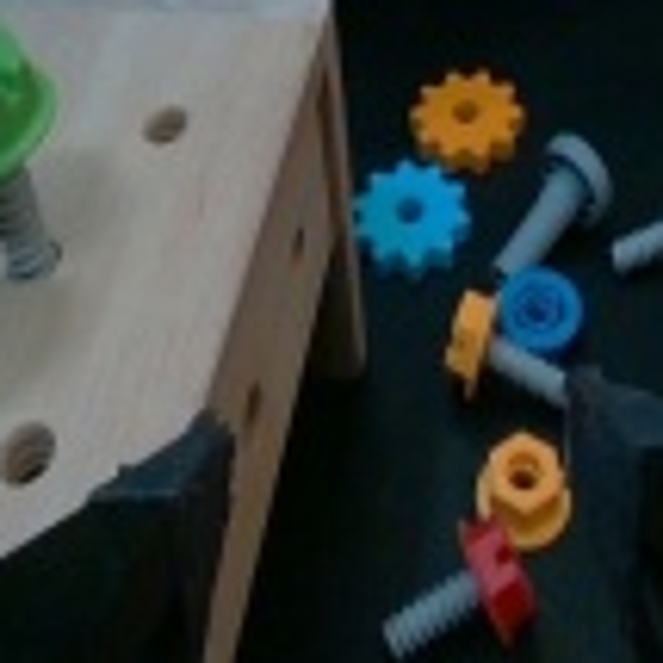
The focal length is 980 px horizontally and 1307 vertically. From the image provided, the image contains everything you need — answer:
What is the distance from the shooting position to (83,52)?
11.36 inches

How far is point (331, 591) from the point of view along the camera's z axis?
1.055ft

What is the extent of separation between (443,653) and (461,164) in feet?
0.584

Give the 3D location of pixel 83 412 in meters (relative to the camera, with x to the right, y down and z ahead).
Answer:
(-0.053, 0.013, 0.213)

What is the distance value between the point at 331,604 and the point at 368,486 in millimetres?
37

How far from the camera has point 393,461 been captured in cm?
34.7

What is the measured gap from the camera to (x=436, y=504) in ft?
1.096

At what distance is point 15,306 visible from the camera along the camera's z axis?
0.233 m

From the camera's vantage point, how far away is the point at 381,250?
1.286ft

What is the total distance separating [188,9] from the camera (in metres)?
0.295

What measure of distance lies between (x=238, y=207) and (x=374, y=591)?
122mm

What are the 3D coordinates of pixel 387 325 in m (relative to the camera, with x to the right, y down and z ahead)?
(0.022, -0.002, 0.382)

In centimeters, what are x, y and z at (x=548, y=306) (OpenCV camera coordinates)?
(8.1, -0.7, 35.8)

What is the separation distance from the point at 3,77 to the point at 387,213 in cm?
21.5

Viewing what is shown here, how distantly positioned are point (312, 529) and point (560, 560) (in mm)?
83

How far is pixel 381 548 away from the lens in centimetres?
32.8

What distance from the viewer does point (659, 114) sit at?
434mm
